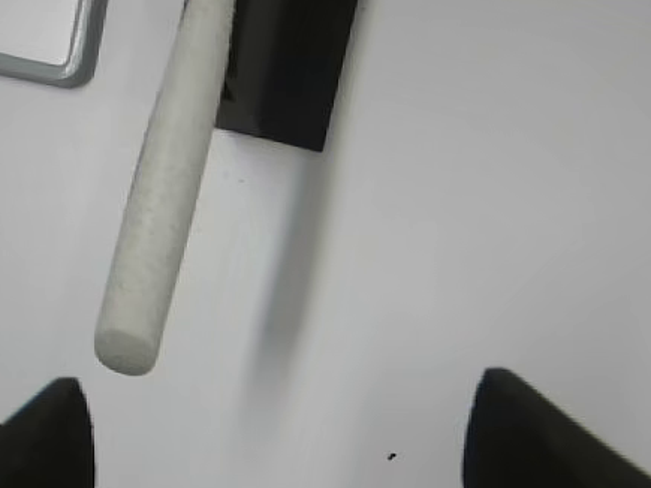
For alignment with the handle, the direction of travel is left.
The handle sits 202 mm from the camera.
